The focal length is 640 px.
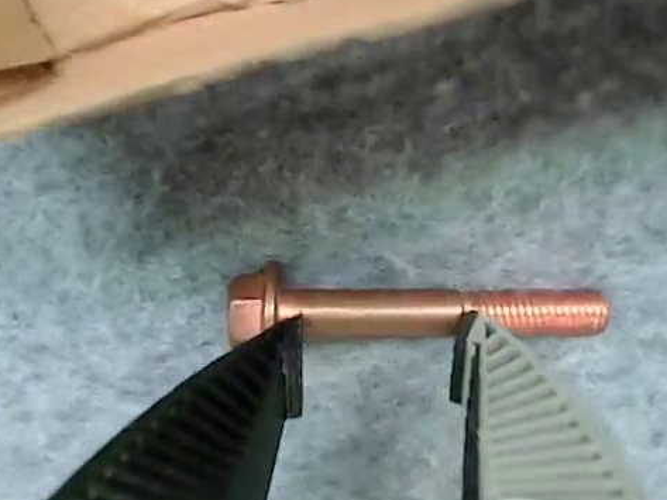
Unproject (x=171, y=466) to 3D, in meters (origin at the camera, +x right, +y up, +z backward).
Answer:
(-0.022, -0.030, -0.088)

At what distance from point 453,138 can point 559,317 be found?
4.0 centimetres

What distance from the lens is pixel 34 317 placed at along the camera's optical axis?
0.125 metres

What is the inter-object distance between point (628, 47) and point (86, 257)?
0.101m

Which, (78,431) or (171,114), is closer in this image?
(171,114)

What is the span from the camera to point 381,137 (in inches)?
4.32

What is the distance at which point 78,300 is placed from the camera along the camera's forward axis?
12.4cm

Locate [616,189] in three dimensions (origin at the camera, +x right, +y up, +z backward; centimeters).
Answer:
(5.1, 1.1, -11.6)

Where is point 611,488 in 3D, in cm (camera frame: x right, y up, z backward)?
(3.5, -3.0, -8.4)

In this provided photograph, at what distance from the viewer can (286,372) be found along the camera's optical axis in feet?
0.377

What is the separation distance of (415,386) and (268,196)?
1.97 inches

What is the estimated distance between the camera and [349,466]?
139 millimetres

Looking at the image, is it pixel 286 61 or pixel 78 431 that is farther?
pixel 78 431

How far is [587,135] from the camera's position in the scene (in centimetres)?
11.2

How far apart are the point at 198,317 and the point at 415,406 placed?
0.158 feet

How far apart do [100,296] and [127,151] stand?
0.100 feet

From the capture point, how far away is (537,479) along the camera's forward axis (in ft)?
0.279

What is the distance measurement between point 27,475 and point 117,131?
82 millimetres

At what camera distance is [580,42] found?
0.344 feet

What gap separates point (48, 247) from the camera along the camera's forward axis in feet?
0.389
